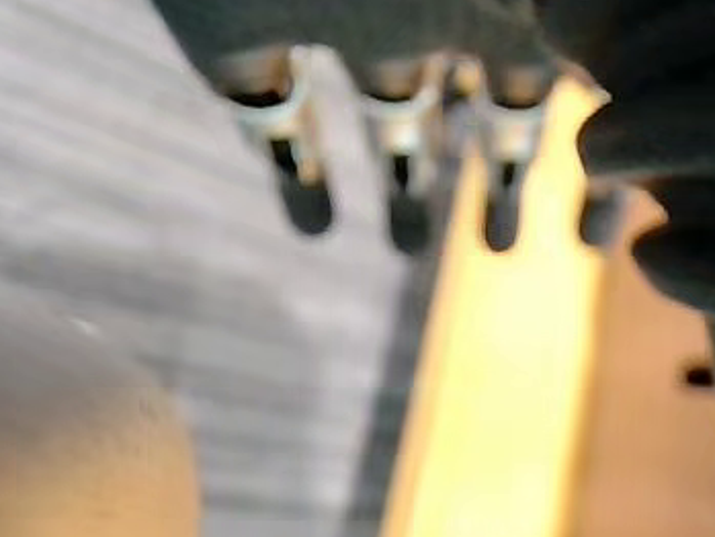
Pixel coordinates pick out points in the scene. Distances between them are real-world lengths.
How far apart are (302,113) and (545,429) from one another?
0.454 meters

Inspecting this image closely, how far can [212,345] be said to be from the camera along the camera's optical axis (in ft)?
1.964

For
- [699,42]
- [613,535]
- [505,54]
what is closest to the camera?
[699,42]

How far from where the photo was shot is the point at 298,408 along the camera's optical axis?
63.1 cm

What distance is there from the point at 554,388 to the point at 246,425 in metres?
0.297

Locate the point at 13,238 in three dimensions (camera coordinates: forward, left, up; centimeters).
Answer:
(53.7, 27.0, 1.9)

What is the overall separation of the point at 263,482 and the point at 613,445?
339 mm

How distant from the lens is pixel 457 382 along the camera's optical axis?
0.500 m

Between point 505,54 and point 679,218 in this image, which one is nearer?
point 679,218

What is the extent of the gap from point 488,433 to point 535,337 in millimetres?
99

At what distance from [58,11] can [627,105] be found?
1.992 ft

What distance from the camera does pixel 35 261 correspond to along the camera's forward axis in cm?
54.2

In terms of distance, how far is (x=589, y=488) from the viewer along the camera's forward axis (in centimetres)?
51.8

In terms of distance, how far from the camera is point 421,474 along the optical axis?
0.481 m

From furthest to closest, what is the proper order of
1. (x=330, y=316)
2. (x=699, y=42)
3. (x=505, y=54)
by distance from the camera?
(x=330, y=316) → (x=505, y=54) → (x=699, y=42)

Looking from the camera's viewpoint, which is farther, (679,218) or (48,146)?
(48,146)

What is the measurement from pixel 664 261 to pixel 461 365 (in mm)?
445

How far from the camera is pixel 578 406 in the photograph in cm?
54.5

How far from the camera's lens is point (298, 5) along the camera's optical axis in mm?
102

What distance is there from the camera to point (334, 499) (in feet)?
2.089

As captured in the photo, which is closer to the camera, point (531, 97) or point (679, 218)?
point (679, 218)

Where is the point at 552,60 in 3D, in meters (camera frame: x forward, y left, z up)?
(0.112, -0.034, 0.036)

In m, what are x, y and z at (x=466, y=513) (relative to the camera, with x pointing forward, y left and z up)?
(0.479, -0.089, -0.201)
